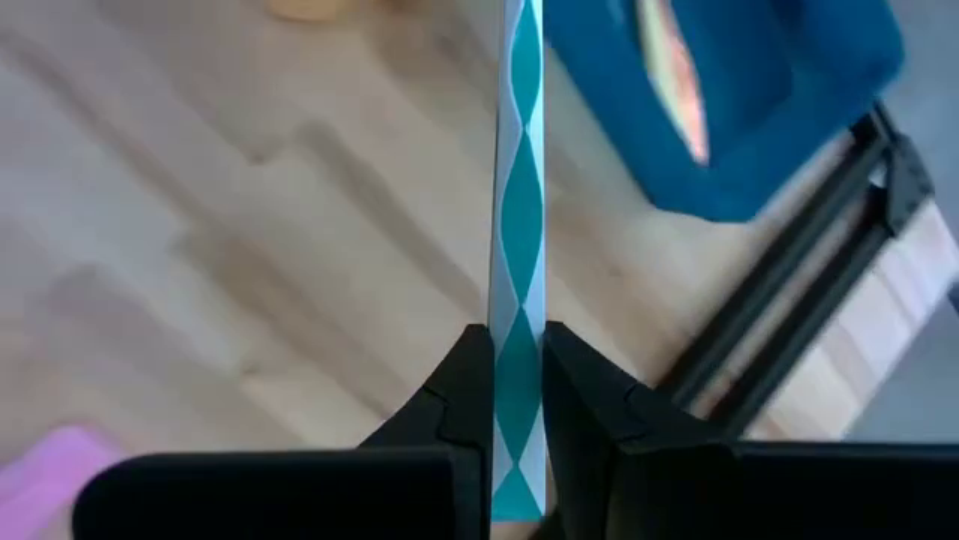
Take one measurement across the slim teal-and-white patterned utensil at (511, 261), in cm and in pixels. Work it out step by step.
Physical size ≈ 1.1 cm
Opposite edges: (490, 261), (544, 261)
Size in pixels = 544 - 490 = 54 px
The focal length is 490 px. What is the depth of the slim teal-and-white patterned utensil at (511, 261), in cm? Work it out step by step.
Depth = focal length × physical size / size in pixels = 490 × 1.1 / 54 = 10.0 cm
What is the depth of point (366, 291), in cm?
27.8
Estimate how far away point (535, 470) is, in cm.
9.6
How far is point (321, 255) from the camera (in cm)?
26.9
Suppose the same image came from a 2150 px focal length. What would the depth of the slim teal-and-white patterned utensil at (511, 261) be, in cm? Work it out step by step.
Depth = focal length × physical size / size in pixels = 2150 × 1.1 / 54 = 43.8 cm
